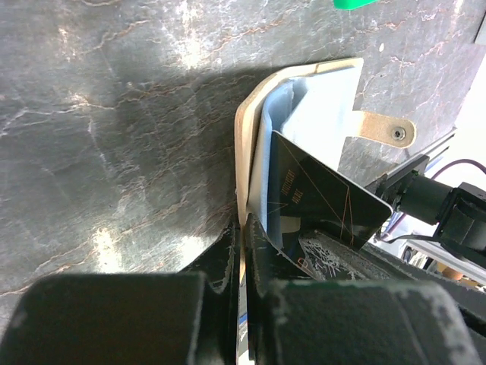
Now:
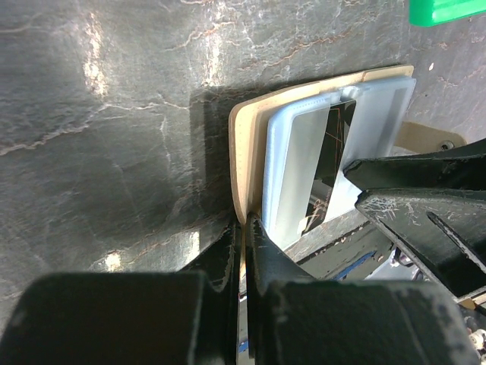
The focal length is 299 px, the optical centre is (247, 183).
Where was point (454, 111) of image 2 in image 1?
[416, 89]
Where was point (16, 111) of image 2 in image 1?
out of view
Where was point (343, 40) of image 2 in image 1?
[277, 29]
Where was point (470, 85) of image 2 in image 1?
[429, 62]
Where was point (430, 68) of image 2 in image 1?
[380, 49]
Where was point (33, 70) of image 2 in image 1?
out of view
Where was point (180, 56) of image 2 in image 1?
[96, 58]
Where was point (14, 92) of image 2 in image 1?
out of view
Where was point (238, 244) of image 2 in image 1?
on the gripper
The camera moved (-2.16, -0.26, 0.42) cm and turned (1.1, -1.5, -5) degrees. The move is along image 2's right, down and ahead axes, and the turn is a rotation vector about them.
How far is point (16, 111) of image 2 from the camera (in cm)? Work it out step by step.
Same point in image 1: out of view, so can't triangulate
Depth ≈ 7.3 cm
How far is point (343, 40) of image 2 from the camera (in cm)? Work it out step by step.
Same point in image 1: (277, 29)
Lens distortion: small
Without the rotation = (277, 29) rotated by (-1.1, 1.5, 5) degrees = (298, 39)
Disparity in x = 298 - 343 = -45 px
Pixels from centre = 298 - 247 = 51 px
Depth = (focal length × move right - pixels from centre × move ahead) / disparity = (299 × (-2.16) - 51 × 0.42) / (-45) = (-645.84 - 21.42) / (-45) = -667.26 / (-45) = 14.8 cm
